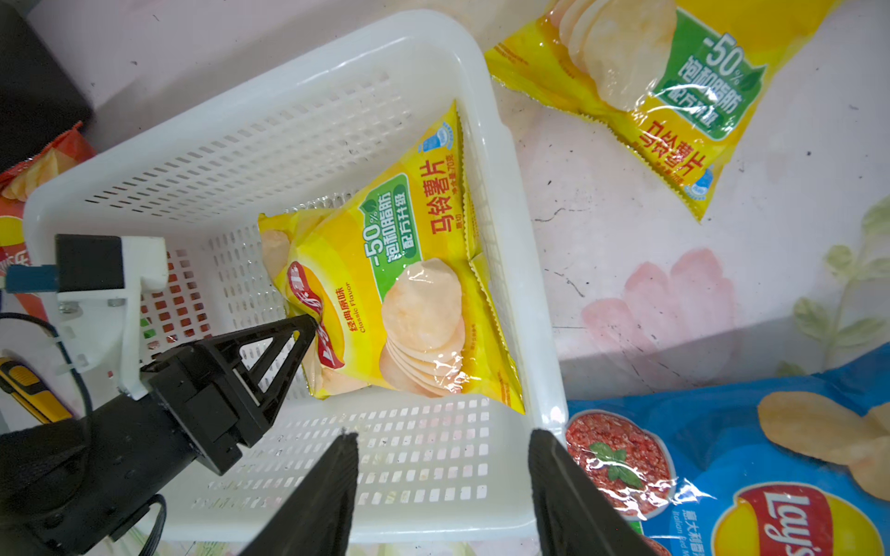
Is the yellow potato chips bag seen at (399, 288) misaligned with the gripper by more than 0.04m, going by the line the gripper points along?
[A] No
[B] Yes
A

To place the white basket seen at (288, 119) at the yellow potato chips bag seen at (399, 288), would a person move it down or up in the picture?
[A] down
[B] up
A

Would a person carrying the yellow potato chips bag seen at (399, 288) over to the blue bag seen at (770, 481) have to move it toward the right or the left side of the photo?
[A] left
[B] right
B

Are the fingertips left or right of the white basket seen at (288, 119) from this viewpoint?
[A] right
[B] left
A

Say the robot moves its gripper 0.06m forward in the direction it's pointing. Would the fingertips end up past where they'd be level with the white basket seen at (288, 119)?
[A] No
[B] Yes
A

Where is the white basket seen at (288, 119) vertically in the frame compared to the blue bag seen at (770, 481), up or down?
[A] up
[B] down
A

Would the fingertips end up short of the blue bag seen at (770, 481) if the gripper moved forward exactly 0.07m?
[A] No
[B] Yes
A

